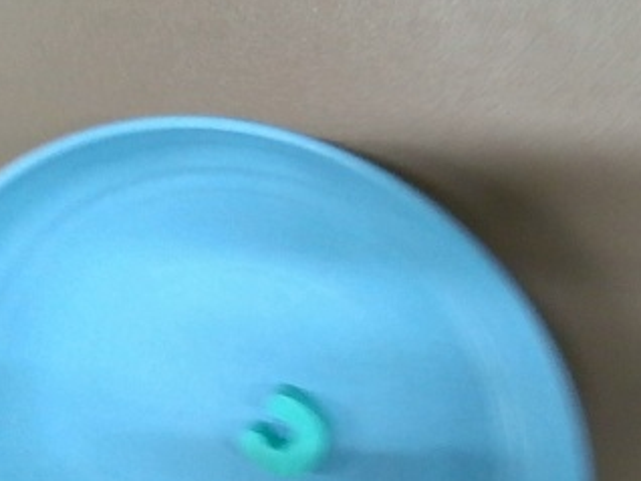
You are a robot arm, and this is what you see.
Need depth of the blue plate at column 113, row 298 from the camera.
0.223 m

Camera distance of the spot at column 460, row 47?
0.193 m

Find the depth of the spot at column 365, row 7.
0.197 m

